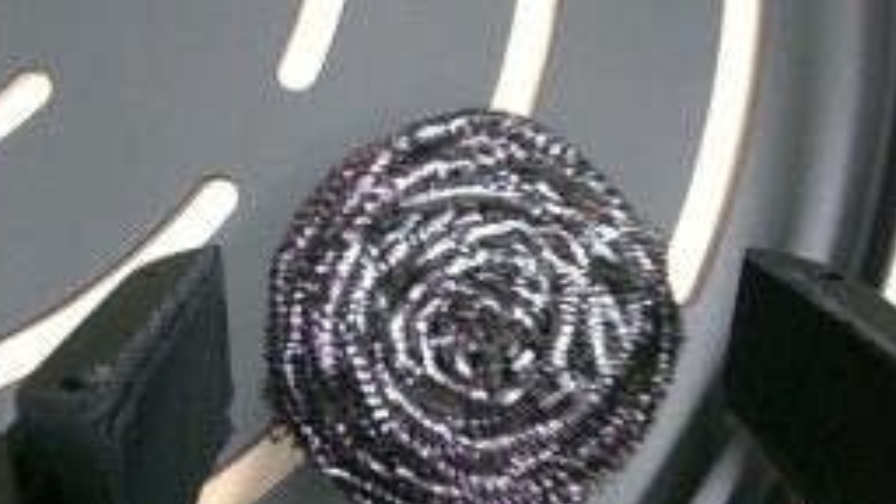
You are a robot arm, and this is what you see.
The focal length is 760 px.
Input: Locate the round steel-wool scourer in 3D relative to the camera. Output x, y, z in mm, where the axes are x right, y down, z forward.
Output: (8, 9, 98)
